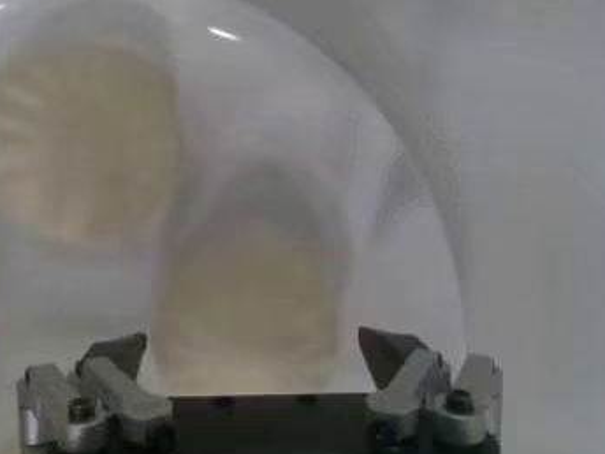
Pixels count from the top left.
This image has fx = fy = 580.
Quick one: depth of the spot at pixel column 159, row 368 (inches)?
~9.8 in

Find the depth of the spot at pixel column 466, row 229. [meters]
~0.297 m

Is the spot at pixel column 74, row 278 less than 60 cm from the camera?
Yes

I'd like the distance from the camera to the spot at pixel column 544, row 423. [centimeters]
~31.0 cm

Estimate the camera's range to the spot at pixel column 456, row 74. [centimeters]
~29.6 cm

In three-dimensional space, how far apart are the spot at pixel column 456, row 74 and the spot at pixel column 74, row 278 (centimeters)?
~20.6 cm

